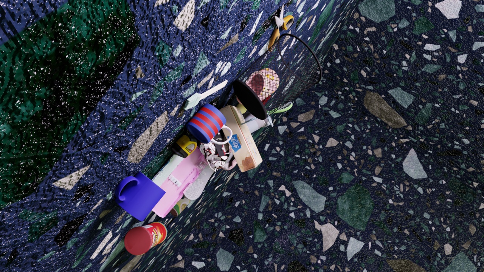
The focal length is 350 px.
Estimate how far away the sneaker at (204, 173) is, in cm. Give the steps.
Opposite edges: (211, 142), (190, 200)
True size across the line of sight ≈ 20.2 cm
Size in the image = √((211 - 190)² + (200 - 142)²) = 62 px
Distance = focal length · true size / size in the image = 350 · 20.2 / 62 = 114.0 cm
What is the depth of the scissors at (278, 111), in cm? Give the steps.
Opposite edges: (243, 124), (292, 103)
True size across the line of sight ≈ 16.8 cm
Size in the image = √((292 - 243)² + (124 - 103)²) = 53 px
Distance = focal length · true size / size in the image = 350 · 16.8 / 53 = 110.9 cm
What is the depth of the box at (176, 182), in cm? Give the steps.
Opposite edges: (200, 152), (152, 210)
True size across the line of sight ≈ 22.3 cm
Size in the image = √((200 - 152)² + (210 - 152)²) = 75 px
Distance = focal length · true size / size in the image = 350 · 22.3 / 75 = 104.1 cm
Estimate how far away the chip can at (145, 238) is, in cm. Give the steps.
Opposite edges: (125, 248), (164, 224)
True size across the line of sight ≈ 15.3 cm
Size in the image = √((164 - 125)² + (248 - 224)²) = 46 px
Distance = focal length · true size / size in the image = 350 · 15.3 / 46 = 116.4 cm
